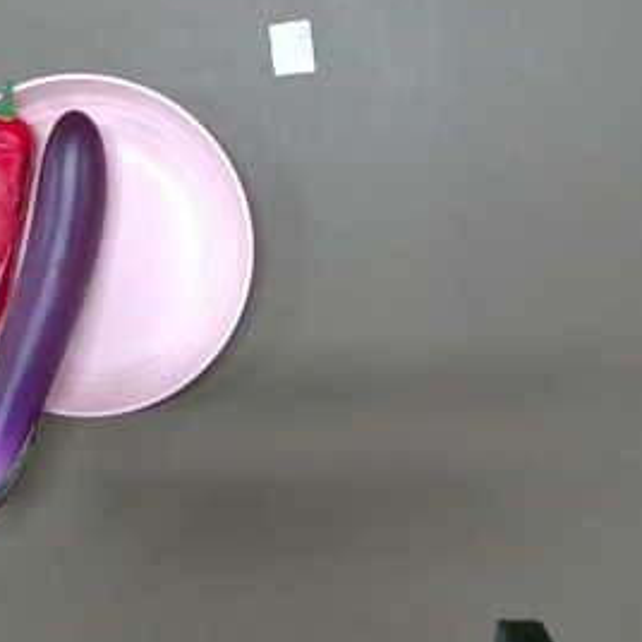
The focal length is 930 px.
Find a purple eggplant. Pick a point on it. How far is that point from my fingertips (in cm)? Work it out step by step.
Where the fingertips would meet: at (224, 639), depth ≈ 16.4 cm
Purple eggplant: at (70, 188), depth ≈ 50.1 cm
Ahead = object depth - fingertip depth = 50.1 - 16.4 = 33.7 cm
Right of the fingertips ≈ -10.4 cm
Down from the fingertips ≈ -11.6 cm
Distance = √(ahead² + right² + down²) = √(33.7² + (-10.4)² + (-11.6)²) = 37.1 cm
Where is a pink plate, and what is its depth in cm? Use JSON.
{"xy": [166, 295], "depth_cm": 55.4}
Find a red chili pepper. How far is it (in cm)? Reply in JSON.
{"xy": [5, 135], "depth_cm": 51.5}
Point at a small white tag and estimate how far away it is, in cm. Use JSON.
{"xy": [288, 37], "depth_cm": 54.0}
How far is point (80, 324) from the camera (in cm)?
55.6
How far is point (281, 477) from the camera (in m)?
0.572
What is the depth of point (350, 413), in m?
0.566
